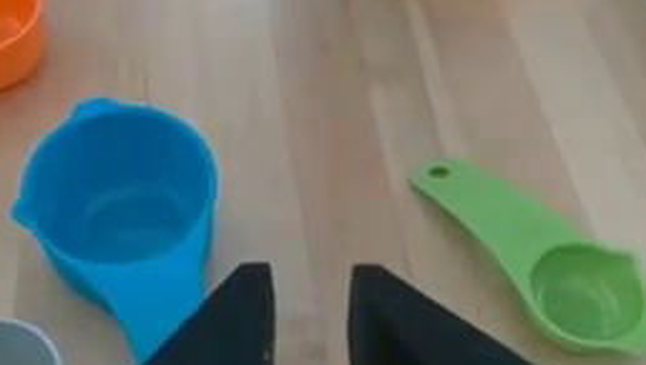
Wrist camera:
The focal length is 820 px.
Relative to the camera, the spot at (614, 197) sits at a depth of 43cm.
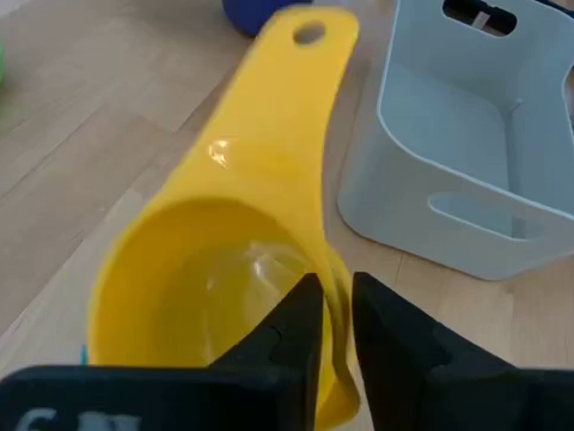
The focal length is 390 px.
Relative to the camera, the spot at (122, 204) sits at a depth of 21cm.
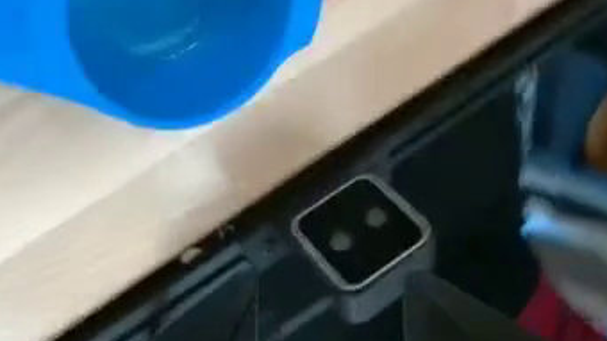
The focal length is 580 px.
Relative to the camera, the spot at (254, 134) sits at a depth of 23cm.
